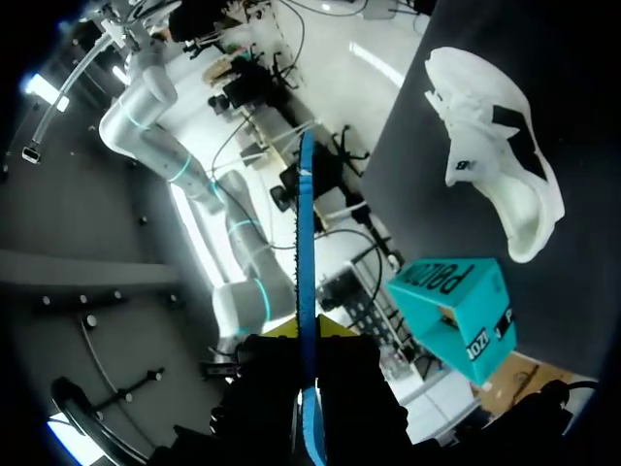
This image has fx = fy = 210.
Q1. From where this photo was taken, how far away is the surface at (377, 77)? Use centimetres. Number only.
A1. 108.0

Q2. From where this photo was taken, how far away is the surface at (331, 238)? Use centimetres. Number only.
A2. 309.7

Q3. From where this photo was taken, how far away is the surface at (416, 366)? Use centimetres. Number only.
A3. 246.5

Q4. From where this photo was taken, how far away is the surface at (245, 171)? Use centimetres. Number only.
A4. 328.4

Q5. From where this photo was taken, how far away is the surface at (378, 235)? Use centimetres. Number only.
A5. 310.7

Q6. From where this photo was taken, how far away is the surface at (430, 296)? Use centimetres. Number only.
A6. 38.9

